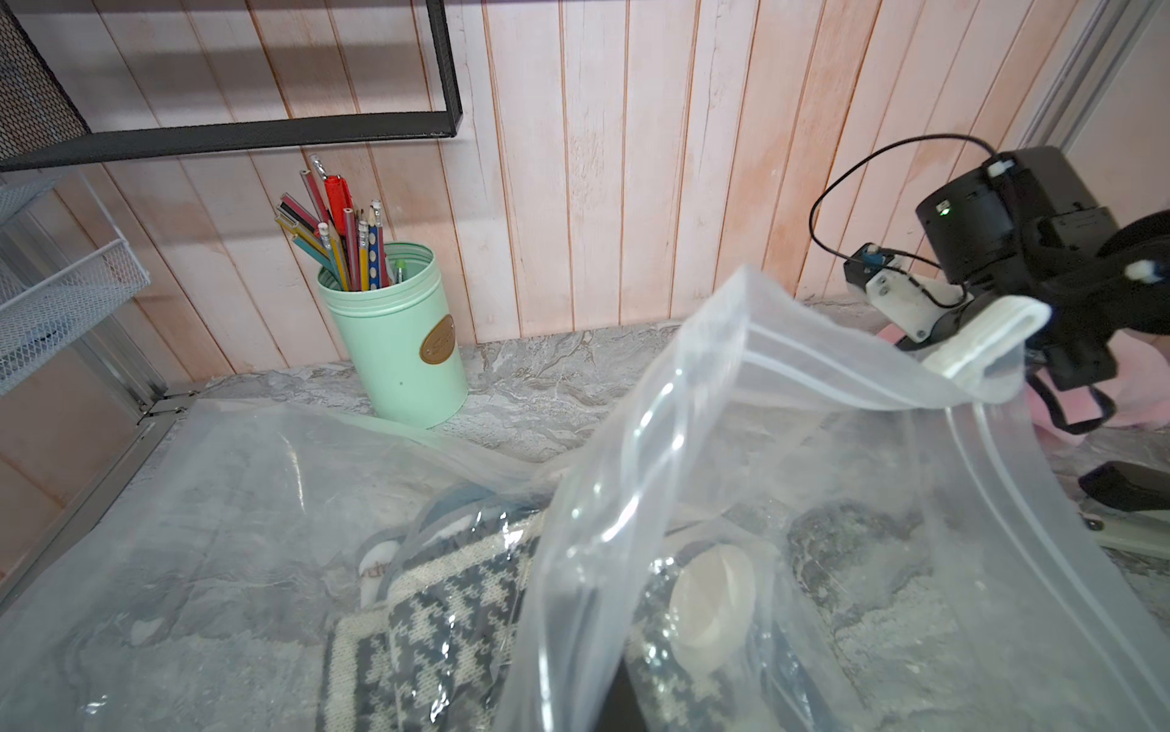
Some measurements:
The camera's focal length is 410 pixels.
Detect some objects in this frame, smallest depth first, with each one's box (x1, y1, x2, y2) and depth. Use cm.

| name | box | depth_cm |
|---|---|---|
| red pen | [310, 155, 353, 237] | 30.2 |
| mint green pencil cup | [317, 242, 468, 428] | 36.5 |

